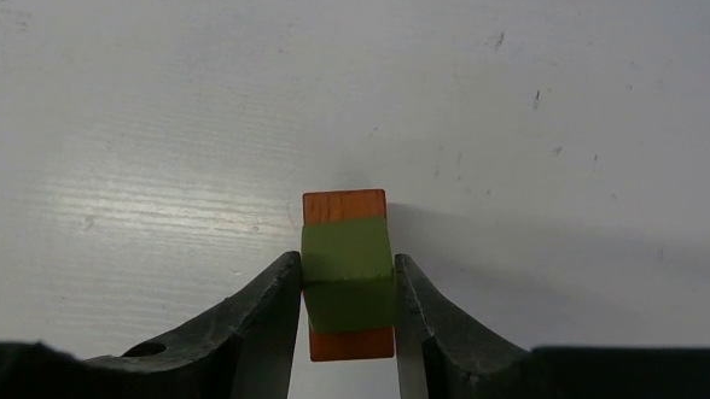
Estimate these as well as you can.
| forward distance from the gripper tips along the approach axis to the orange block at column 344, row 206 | 2.4 centimetres. |
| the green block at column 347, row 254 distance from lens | 15.1 centimetres. |
